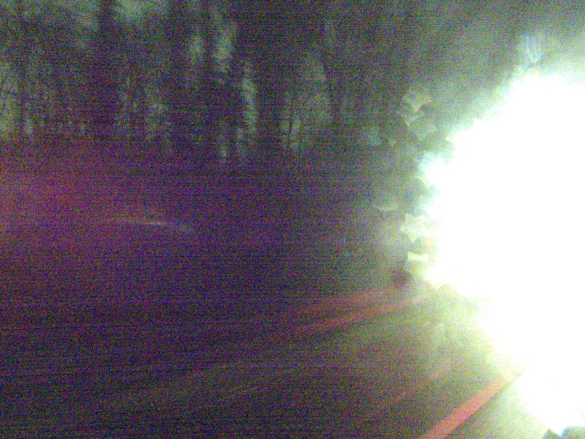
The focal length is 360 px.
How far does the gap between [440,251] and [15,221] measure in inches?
426

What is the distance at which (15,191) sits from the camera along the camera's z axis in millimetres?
4760

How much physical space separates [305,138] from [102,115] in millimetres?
6398

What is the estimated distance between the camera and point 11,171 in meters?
5.04

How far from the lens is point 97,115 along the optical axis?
5.90 meters

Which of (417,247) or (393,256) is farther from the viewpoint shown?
(417,247)

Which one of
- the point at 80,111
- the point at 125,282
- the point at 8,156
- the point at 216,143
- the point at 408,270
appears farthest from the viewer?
the point at 216,143

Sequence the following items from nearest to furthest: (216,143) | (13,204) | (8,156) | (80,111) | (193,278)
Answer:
(8,156), (13,204), (80,111), (193,278), (216,143)

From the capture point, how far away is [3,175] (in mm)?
5005

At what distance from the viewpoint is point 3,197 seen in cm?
518

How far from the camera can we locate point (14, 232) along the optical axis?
4912 mm

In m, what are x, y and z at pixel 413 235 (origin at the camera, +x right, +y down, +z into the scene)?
(4.73, 0.58, 14.09)

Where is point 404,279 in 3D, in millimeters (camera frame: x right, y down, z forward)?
(3223, 1653, 10361)

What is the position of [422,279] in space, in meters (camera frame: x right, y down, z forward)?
(3.71, 1.64, 10.29)

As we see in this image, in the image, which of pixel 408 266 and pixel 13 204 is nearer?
pixel 13 204

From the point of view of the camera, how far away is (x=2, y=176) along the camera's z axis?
489cm

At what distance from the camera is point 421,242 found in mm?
11798

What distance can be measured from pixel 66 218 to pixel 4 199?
72 centimetres

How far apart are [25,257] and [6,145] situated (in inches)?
58.1

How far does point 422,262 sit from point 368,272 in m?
1.60

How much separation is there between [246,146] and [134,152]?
19554 mm

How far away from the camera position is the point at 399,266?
990cm

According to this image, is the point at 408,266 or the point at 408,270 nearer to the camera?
the point at 408,270
